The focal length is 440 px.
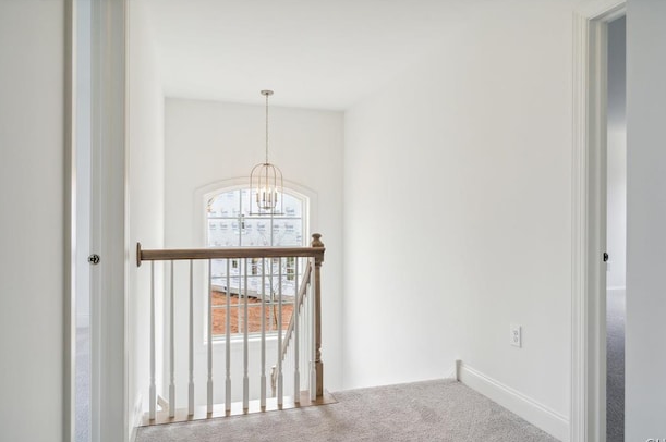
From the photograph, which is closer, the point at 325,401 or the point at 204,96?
the point at 325,401

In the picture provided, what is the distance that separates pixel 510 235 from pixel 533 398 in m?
0.91

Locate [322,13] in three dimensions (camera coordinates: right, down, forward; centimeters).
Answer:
(-7, -135, 290)

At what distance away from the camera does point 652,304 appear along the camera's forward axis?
0.89 meters

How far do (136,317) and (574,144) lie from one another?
2.46 m

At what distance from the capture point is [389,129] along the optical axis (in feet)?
14.1

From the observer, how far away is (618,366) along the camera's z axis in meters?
3.22

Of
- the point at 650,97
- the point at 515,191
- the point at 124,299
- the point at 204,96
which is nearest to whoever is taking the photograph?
the point at 650,97

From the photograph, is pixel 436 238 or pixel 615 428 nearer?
pixel 615 428

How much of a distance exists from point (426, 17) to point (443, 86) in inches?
22.4

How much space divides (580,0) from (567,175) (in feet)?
2.71

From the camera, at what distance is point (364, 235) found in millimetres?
4907

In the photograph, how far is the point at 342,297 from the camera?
5.52m

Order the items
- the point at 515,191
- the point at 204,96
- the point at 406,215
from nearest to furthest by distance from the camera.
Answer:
1. the point at 515,191
2. the point at 406,215
3. the point at 204,96

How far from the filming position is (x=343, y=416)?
2.43 metres

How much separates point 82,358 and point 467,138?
3.24 m

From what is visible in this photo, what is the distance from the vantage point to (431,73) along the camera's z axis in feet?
11.6

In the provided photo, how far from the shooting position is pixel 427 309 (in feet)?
11.6

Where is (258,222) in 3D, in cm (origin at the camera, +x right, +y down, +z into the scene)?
(-91, 2, 542)

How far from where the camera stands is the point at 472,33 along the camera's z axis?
299cm

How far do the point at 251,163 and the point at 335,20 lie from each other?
2558 millimetres

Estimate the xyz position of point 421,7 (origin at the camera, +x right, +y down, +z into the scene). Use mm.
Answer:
(555, -1344, 2785)

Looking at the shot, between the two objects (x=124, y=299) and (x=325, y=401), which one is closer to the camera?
(x=124, y=299)
